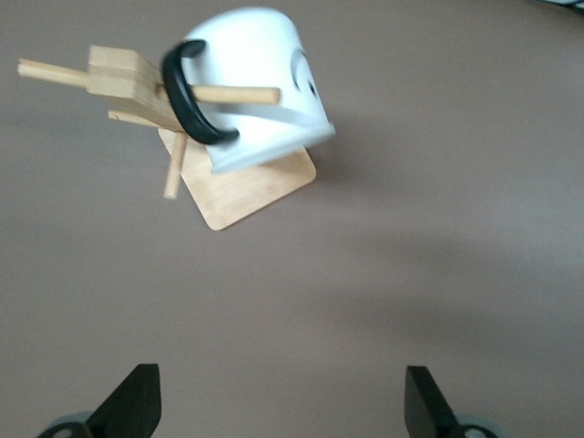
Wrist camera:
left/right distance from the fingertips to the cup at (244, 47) Roughly 1.1 inches left for the cup at (244, 47).
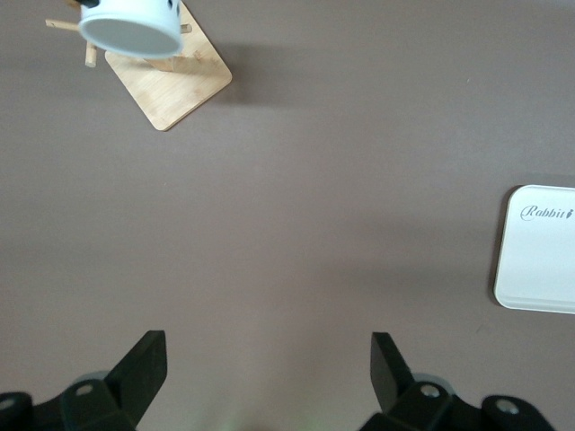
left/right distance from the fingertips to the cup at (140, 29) Roughly 5.3 inches left for the cup at (140, 29).
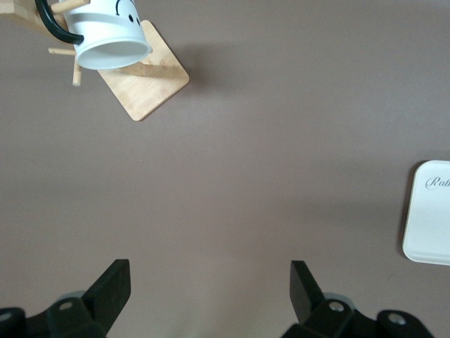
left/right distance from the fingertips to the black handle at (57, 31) Roughly 6.9 inches left for the black handle at (57, 31).
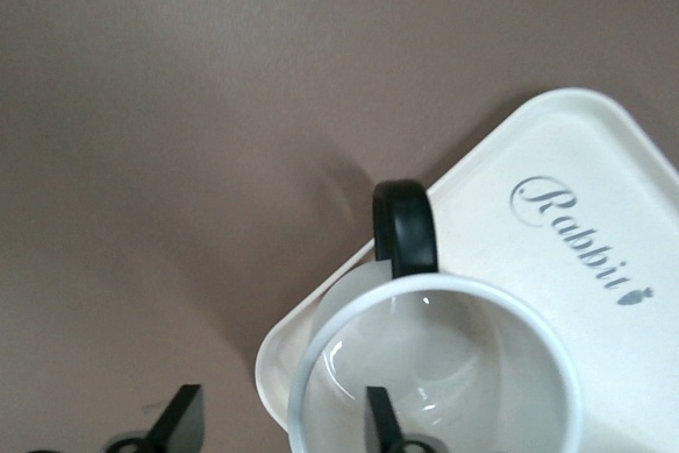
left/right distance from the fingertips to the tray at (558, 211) Roughly 5.2 inches right for the tray at (558, 211).
